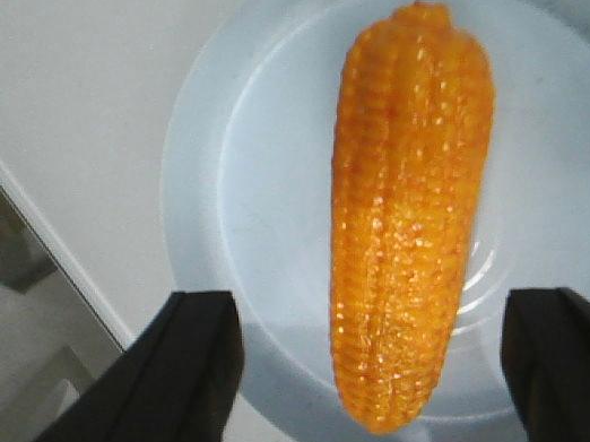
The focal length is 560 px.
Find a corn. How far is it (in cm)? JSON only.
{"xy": [418, 92], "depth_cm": 14.6}
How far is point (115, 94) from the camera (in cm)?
22.5
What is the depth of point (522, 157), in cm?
18.4
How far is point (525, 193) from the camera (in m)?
0.19
